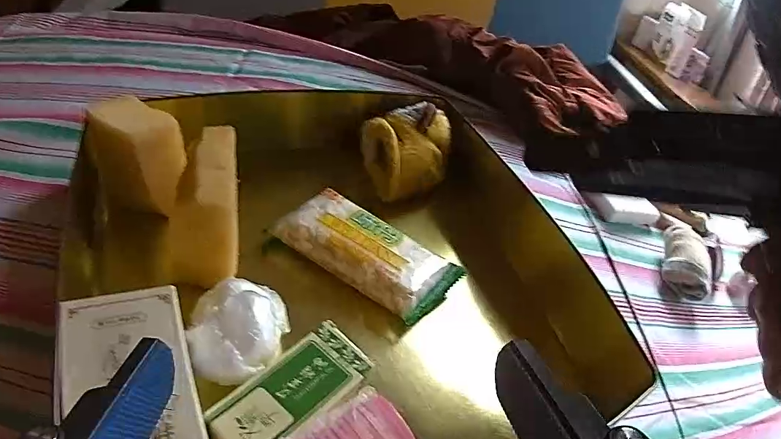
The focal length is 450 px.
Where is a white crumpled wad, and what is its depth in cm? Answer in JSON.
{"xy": [236, 326], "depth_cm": 17.7}
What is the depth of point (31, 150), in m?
0.290
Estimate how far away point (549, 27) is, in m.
0.919
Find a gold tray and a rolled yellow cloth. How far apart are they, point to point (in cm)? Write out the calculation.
Gold tray: pixel (489, 218), depth ~ 31.2 cm
Rolled yellow cloth: pixel (406, 153), depth ~ 30.6 cm
Offset across the image ~ 7.7 cm
Depth offset = 31.2 - 30.6 = 0.6 cm
Distance = sqrt(offset across the image**2 + depth offset**2) = sqrt(7.7**2 + 0.6**2) = 7.7 cm
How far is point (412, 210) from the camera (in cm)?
31.9
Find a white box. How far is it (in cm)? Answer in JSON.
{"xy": [95, 342], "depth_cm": 14.7}
